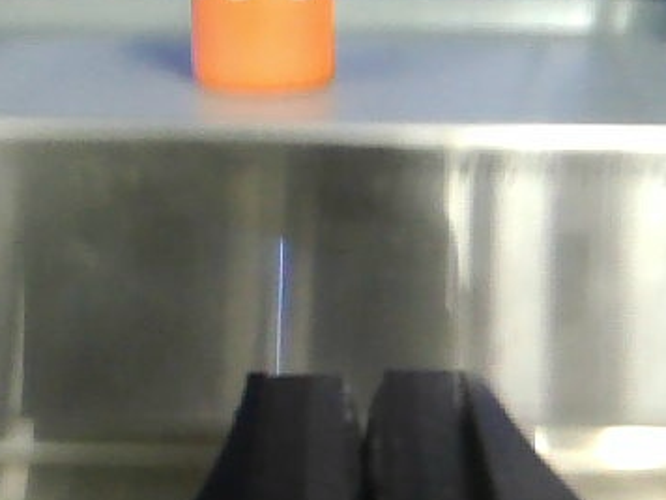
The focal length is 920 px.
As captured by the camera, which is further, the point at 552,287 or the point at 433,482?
the point at 552,287

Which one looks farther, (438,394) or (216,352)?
(216,352)

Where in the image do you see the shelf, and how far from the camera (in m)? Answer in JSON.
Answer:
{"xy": [318, 251], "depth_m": 0.209}

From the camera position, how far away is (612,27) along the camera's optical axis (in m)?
0.409

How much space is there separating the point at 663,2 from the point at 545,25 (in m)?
0.051

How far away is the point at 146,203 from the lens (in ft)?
0.668

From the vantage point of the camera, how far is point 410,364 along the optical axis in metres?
0.238

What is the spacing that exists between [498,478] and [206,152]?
134 mm

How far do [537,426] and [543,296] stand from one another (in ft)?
0.150

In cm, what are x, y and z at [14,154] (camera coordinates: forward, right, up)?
(20.4, -6.9, 2.1)

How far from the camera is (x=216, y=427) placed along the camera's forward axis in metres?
0.240

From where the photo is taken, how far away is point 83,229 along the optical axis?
0.200m

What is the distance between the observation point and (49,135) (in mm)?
209

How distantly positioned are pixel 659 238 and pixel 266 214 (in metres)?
0.083

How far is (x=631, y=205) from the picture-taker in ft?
0.633

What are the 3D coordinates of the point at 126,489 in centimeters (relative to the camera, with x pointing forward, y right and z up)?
(24.3, -5.2, -6.1)

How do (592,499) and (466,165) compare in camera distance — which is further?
(592,499)

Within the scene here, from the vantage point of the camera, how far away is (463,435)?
0.102 metres
